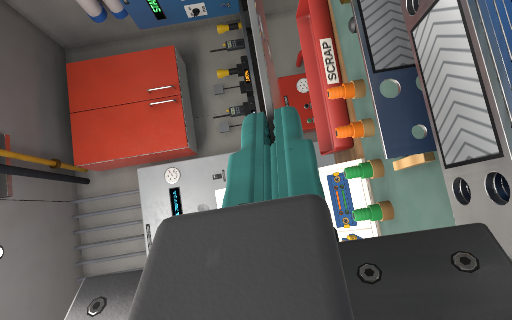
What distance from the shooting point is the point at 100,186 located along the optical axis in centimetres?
200.9

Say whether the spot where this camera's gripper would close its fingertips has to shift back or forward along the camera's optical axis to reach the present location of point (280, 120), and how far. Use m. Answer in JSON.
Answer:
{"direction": "back", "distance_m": 0.018}

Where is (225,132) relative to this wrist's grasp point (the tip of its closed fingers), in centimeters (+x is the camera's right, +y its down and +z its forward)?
(-20.0, -16.0, 187.7)

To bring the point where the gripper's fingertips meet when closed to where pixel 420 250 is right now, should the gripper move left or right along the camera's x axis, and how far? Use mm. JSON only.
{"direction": "right", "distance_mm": 24}

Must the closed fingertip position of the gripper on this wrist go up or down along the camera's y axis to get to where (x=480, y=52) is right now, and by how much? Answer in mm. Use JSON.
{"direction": "up", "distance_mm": 38}

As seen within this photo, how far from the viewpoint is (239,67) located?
6.353 feet

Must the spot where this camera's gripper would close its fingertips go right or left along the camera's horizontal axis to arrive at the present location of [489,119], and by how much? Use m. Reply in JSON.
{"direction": "right", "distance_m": 0.102}

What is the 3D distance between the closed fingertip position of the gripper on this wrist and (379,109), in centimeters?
13.4

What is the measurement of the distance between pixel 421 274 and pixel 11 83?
2.020 metres

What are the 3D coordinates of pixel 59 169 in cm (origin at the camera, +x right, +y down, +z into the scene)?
(-113.3, 5.5, 187.5)

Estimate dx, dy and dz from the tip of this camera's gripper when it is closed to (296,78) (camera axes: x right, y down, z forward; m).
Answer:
(0.236, -0.480, 1.809)

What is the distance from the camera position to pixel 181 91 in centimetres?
183.7

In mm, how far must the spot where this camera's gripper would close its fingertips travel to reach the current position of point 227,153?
1705

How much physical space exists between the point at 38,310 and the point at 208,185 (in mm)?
991

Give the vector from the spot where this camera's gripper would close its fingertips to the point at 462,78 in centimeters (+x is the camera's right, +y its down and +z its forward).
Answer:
(9.8, -3.0, 1.1)

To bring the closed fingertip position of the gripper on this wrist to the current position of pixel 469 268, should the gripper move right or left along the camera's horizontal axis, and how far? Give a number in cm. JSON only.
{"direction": "right", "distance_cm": 3.1}

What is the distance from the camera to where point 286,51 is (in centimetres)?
210.0

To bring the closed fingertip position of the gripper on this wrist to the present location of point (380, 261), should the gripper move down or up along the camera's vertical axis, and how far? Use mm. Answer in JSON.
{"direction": "down", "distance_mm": 33}

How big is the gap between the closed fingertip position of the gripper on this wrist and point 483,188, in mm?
111

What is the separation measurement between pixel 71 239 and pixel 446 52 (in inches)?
83.73
